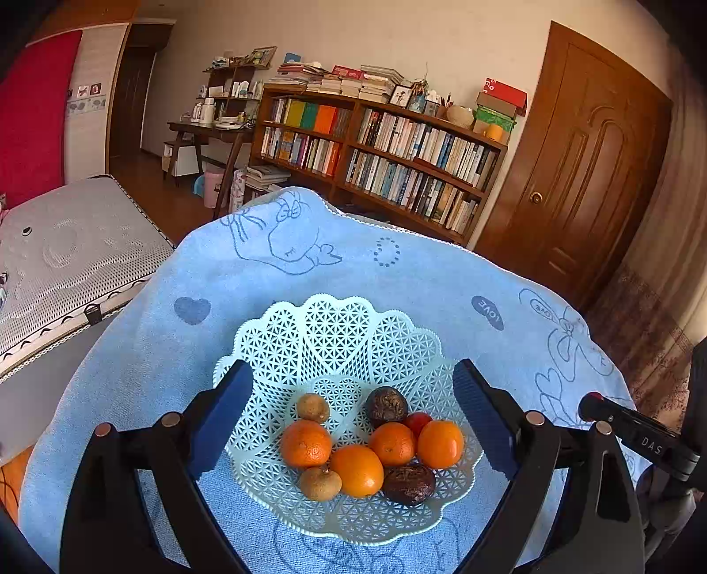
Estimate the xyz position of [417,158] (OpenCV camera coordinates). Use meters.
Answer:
(0.349, -0.683, 1.272)

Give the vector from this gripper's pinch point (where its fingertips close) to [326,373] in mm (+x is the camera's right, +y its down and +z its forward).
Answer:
(-24, 48, 125)

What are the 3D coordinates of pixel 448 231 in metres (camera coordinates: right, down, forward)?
(0.505, -0.298, 1.319)

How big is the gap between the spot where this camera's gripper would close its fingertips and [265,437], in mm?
116

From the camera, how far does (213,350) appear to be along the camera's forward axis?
7.76 inches

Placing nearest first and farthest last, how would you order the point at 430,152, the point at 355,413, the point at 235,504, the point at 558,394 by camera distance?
the point at 235,504 → the point at 355,413 → the point at 558,394 → the point at 430,152

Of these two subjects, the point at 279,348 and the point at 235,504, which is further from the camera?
the point at 279,348

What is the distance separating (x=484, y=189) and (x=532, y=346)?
1.030 metres

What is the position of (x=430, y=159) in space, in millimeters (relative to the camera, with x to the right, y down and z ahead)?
(410, -671, 1251)

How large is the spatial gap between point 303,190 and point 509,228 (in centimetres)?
133.1

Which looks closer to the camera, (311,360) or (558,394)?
(311,360)

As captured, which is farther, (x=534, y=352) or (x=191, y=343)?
(x=534, y=352)

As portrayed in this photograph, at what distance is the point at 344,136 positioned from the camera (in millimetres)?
1432

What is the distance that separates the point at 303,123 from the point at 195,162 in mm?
1665

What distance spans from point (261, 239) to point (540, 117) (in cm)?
154.1

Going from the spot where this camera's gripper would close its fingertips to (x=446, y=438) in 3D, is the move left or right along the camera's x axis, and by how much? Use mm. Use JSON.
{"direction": "right", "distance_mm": 72}

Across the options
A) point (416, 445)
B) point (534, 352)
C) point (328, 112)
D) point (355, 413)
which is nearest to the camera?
point (416, 445)

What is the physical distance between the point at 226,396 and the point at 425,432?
0.525 ft

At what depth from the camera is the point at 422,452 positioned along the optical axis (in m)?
0.175

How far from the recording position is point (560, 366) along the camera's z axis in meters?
0.357

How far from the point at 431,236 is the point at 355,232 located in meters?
1.012

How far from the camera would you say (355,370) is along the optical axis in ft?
0.873

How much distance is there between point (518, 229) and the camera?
1.283 metres

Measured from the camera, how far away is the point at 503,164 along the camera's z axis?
1195 millimetres

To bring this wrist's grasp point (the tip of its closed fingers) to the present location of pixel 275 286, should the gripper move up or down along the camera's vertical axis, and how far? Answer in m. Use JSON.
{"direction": "up", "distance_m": 0.038}

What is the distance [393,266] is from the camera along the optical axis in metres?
0.451

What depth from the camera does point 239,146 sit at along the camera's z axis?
1.672 m
